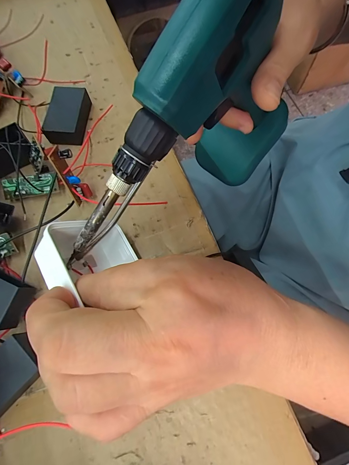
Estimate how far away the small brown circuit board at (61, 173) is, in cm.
18.1
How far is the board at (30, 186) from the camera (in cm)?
19.6
